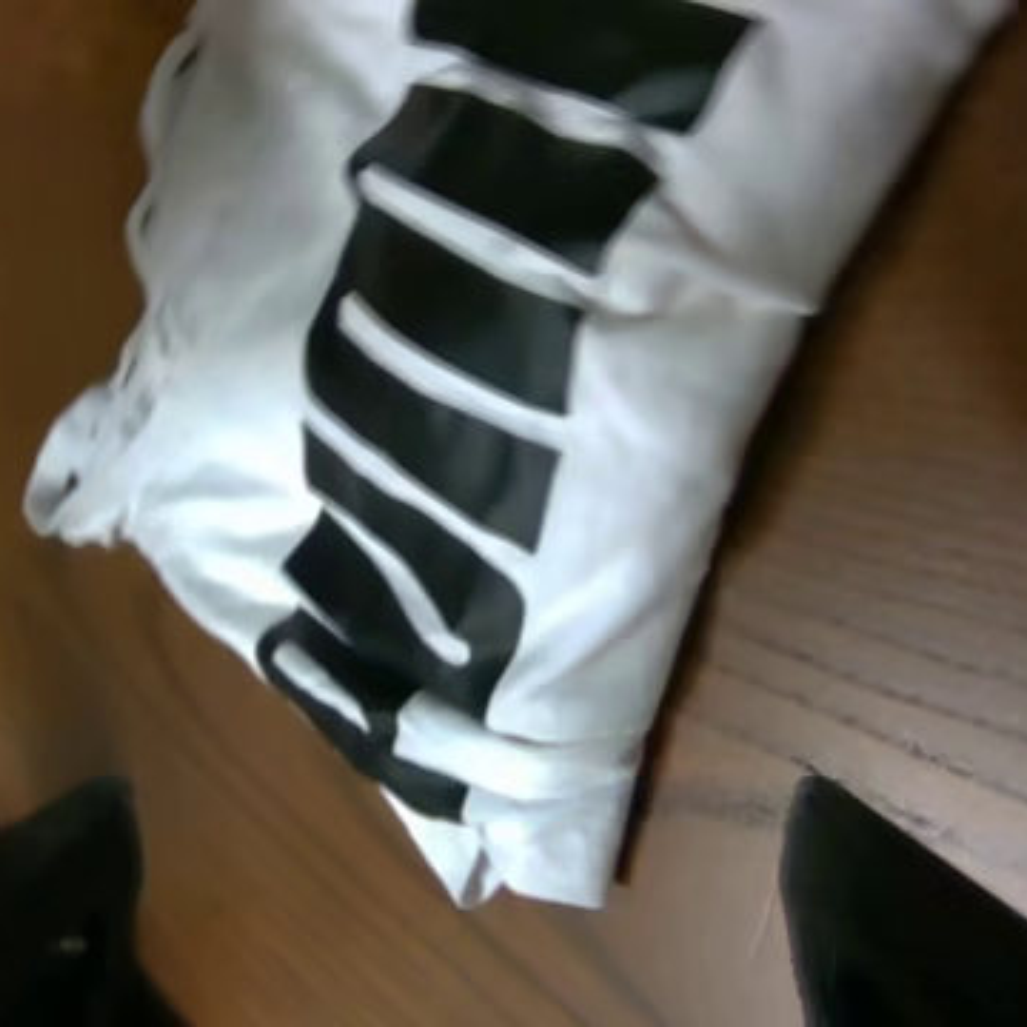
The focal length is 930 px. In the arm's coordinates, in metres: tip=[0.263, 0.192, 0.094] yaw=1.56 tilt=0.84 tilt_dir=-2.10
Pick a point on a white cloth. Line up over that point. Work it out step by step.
White cloth: at (417, 423)
Where the gripper would land: (866, 679)
Offset right in the image ≈ -0.074 m
Offset up in the image ≈ 0.047 m
Image right, in the arm's axes = (cos(yaw), sin(yaw)) = (cos(1.56), sin(1.56)) = (0.011, 1.000)
Image up, in the arm's axes = (-sin(yaw), cos(yaw)) = (-1.000, 0.011)
Move = offset right × image right + offset up × image up = -0.074 × (0.011, 1.000) + 0.047 × (-1.000, 0.011) = (-0.048, -0.073) m
New position = tip + move = (0.263, 0.192) + (-0.048, -0.073) = (0.215, 0.119) m
Distance to move = √((-0.048)² + (-0.073)²) = 0.087 m
Lined up before the move (within 0.02 m)? 0.087 ≥ 0.02, so no
